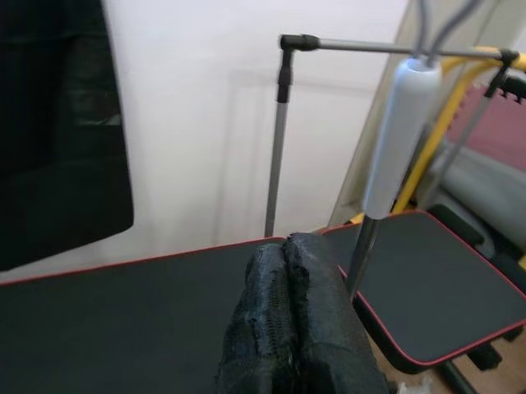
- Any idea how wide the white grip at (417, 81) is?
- 25 millimetres.
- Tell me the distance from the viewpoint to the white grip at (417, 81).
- 194 millimetres.
